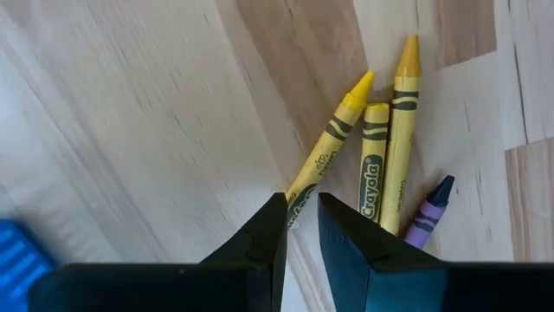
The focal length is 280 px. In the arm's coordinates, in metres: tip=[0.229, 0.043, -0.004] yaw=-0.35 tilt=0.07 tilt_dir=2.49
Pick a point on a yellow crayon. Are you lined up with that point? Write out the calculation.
Yellow crayon: at (333, 134)
Spot straight below the gripper: (304, 205)
Error right in the image ≈ 0.010 m
Error up in the image ≈ 0.028 m
Image right, in the arm's axes = (cos(yaw), sin(yaw)) = (cos(-0.35), sin(-0.35)) = (0.939, -0.343)
Image up, in the arm's axes = (-sin(yaw), cos(yaw)) = (0.343, 0.939)
Move = error right × image right + error up × image up = 0.010 × (0.939, -0.343) + 0.028 × (0.343, 0.939) = (0.019, 0.023) m
Goal = tip + move = (0.229, 0.043) + (0.019, 0.023) = (0.248, 0.066) m
Distance to move = √(0.019² + 0.023²) = 0.030 m
Lined up (within 0.02 m)? 0.030 ≥ 0.02, so no
